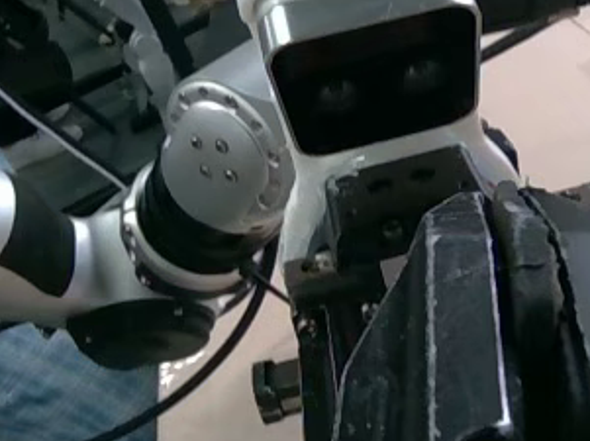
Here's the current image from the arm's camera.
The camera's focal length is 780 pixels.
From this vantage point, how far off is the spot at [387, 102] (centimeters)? I'd estimate 16.4 cm.
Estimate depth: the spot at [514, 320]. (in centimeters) Depth: 6.8 cm.
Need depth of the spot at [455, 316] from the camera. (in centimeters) It's 6.6 cm away.
